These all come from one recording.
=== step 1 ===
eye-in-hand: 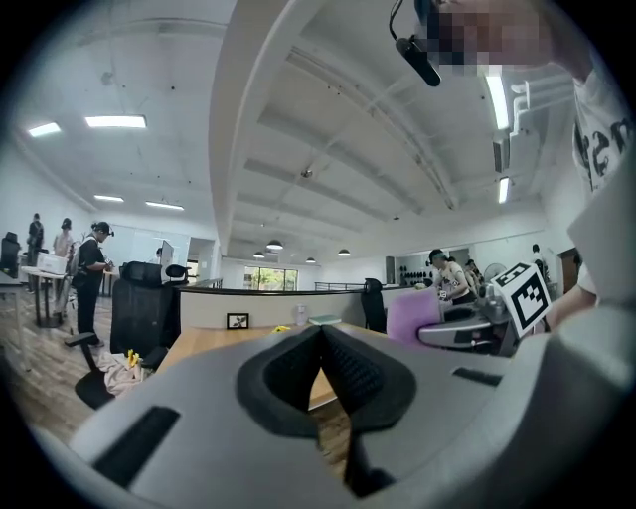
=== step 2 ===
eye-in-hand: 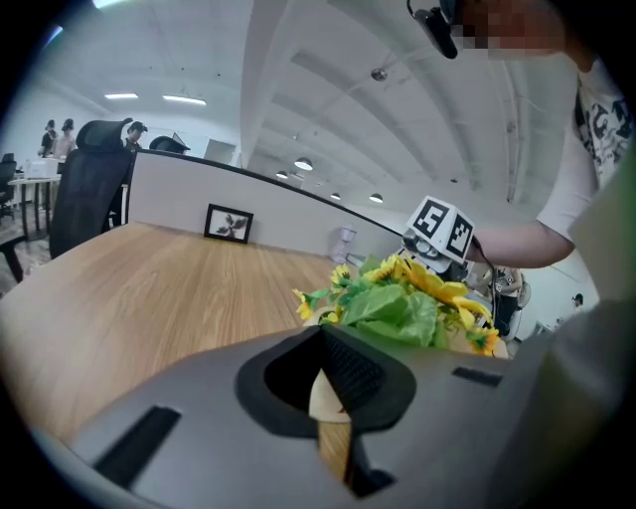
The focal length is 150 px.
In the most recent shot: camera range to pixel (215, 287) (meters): 0.2
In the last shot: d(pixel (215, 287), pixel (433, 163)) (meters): 5.2
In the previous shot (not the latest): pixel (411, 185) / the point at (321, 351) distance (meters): 4.6
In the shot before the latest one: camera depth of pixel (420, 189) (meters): 3.5
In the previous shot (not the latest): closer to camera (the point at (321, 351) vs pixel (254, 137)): point at (321, 351)
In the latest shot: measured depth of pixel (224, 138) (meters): 3.2
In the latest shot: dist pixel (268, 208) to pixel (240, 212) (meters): 0.1
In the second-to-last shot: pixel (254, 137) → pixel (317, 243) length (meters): 4.8
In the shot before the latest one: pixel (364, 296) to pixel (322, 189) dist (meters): 3.4
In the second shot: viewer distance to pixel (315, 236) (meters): 0.7
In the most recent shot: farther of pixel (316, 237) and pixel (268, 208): pixel (316, 237)
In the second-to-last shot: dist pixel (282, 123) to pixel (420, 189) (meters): 3.8
